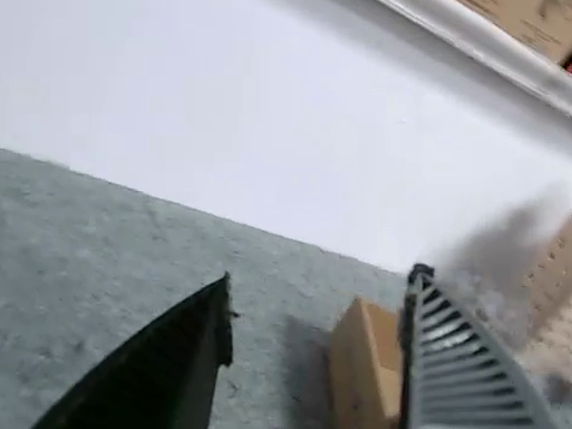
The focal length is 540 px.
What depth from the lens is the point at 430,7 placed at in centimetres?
46.7

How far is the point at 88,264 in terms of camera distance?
14.35 inches

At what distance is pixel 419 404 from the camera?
8.7cm

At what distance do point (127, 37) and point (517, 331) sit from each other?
0.494m

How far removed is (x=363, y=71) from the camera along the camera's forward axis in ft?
1.623

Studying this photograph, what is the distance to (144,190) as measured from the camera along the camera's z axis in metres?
0.486

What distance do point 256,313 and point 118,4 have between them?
10.08 inches

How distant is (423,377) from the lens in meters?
0.094

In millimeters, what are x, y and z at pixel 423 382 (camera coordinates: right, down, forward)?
(23, 28, 93)

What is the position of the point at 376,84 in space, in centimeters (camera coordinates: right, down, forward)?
(8.4, -12.0, 50.6)

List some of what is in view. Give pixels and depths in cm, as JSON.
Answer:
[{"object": "white wall", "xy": [179, 102], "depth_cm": 45.4}]

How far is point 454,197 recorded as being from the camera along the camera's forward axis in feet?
1.987

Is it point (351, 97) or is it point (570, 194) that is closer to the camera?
point (351, 97)

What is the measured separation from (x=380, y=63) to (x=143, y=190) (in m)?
0.244

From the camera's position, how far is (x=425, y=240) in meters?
0.626

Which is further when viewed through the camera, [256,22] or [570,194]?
[570,194]

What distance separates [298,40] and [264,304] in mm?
224
